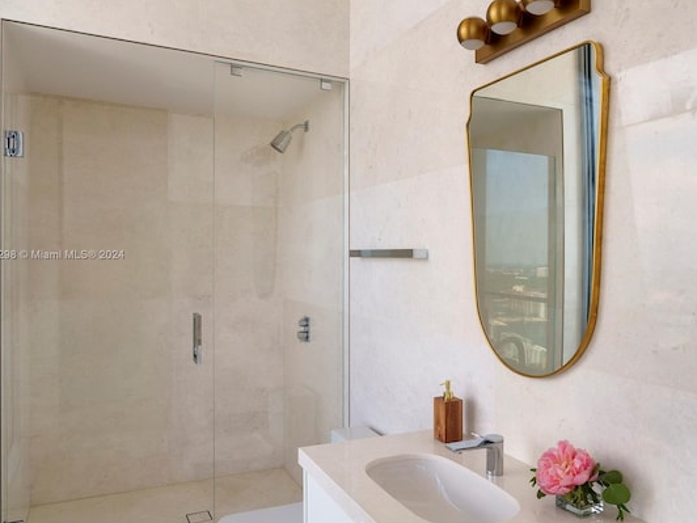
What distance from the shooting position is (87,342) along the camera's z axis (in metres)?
2.58

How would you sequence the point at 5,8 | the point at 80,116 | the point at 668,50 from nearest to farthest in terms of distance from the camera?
the point at 668,50, the point at 5,8, the point at 80,116

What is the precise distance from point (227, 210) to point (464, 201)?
3.73 ft

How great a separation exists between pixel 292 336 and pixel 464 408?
1046mm

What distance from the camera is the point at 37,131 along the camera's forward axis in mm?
2358

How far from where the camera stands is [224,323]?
2529mm

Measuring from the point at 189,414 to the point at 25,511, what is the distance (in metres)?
0.71

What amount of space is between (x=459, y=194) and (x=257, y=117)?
1106 millimetres

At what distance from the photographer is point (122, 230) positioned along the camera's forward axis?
2.55 meters

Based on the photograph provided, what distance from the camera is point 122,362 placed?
266cm

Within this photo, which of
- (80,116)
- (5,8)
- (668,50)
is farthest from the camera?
(80,116)

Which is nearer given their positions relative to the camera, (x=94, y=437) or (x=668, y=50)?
(x=668, y=50)

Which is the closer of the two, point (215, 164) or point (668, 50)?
point (668, 50)

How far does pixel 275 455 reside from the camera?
8.47ft

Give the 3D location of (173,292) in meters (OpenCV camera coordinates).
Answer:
(-0.79, 0.14, 2.63)

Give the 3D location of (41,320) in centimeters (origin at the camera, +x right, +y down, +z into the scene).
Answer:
(-127, 24, 243)

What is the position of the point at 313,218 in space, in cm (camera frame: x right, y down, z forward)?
(-16, -20, 264)

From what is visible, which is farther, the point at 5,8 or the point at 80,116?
the point at 80,116

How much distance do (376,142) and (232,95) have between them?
667 mm

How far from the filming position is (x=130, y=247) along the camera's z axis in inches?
101

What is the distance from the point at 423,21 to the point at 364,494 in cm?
161

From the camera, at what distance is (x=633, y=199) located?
119cm

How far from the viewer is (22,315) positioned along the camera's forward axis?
2342mm
